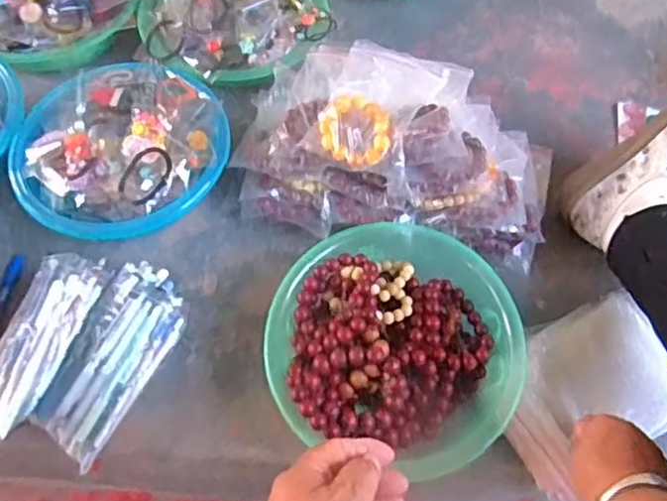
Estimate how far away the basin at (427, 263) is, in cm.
63.7
